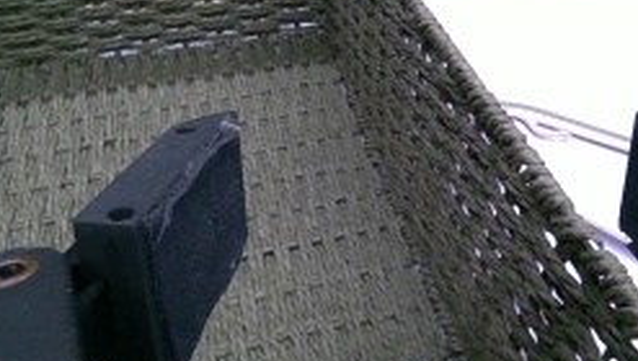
> Estimate the camera's range to the point at (277,310). (in cm) Number only.
25.4
> The point at (396,122) from the point at (169,29), distance in cm? Number only.
19.5
> Find the distance between the point at (541,140) and the camera. (in cm) Number only.
33.0
> Which is further off, the point at (510,264) or the point at (169,29)?
point at (169,29)
> depth from camera for the point at (396,122)
(in cm) Number only.
26.5
> Find the depth of the point at (463,68). (in cm) Number only.
18.4
> Tell me the distance from the viewpoint to the point at (427,117). (in cm) Number only.
22.2
